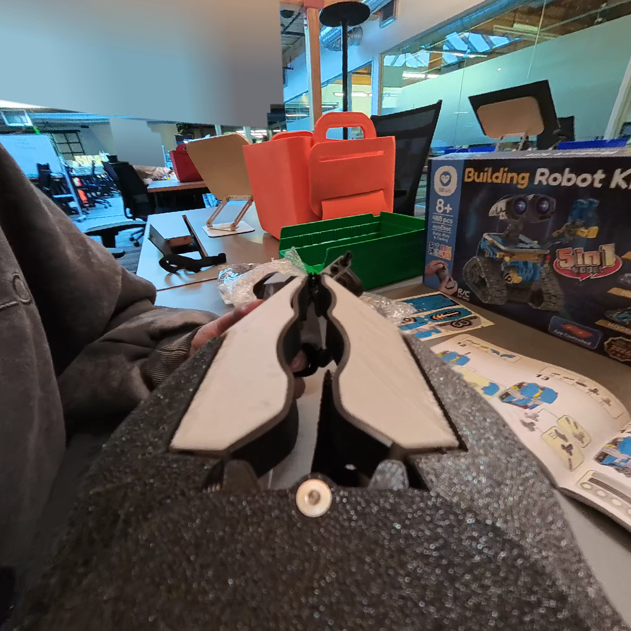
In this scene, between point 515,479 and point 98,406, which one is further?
point 98,406

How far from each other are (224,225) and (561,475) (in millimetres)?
1170

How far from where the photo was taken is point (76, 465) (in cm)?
24.7

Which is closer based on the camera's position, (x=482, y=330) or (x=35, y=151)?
(x=482, y=330)

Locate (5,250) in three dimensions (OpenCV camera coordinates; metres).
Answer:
(-0.235, -0.050, 0.225)

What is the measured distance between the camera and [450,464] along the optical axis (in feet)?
0.20

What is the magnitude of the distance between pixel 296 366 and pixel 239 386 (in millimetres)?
145

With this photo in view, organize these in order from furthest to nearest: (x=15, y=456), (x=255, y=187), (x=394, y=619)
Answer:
(x=255, y=187) → (x=15, y=456) → (x=394, y=619)

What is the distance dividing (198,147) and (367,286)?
35.58 inches

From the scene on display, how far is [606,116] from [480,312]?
4.10m

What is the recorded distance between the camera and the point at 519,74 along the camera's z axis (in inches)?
134.78

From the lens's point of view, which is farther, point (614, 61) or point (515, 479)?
point (614, 61)

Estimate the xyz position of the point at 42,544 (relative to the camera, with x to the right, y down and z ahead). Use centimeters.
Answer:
(-17.9, 15.0, 20.0)

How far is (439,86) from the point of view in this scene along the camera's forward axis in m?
4.33

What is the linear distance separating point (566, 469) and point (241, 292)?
0.46m

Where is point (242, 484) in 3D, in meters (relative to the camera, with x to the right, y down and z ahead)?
(-0.014, 0.032, 0.057)

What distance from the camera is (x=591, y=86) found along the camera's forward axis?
2913 millimetres

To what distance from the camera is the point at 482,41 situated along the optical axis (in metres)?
3.84

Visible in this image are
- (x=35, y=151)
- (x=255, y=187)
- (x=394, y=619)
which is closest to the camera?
(x=394, y=619)

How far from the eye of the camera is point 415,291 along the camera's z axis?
55.6 cm

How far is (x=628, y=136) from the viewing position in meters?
2.92

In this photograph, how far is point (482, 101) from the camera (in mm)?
1668

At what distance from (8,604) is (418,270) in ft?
2.11
